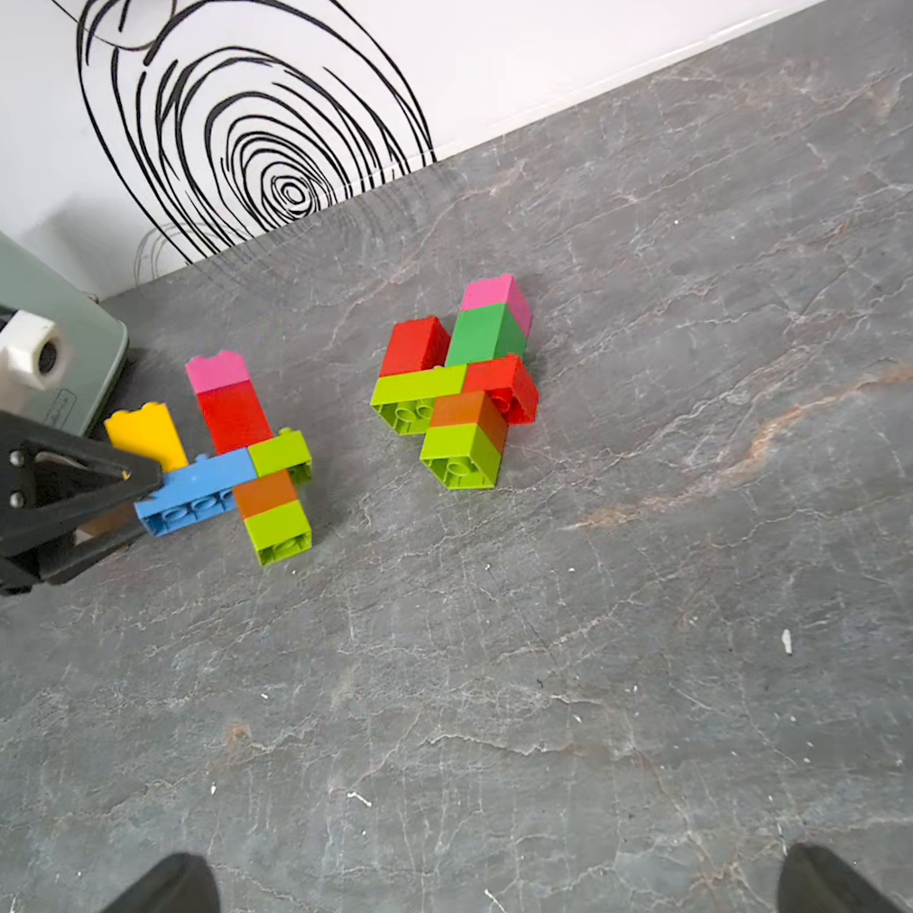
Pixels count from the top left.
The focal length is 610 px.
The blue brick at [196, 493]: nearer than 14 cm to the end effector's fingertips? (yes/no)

no

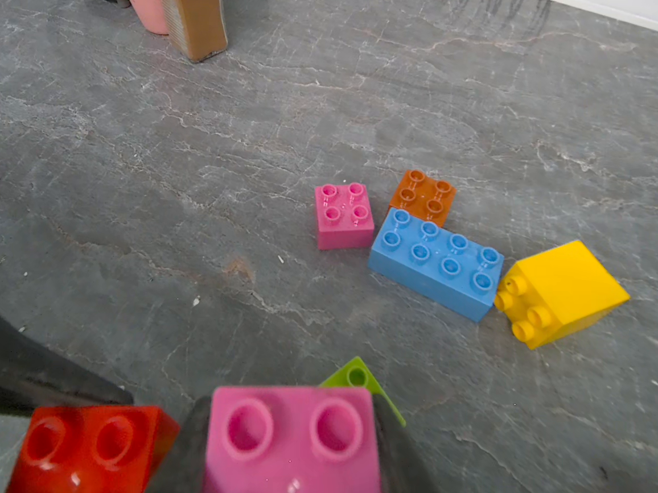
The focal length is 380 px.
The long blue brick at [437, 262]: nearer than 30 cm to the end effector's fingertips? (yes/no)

yes

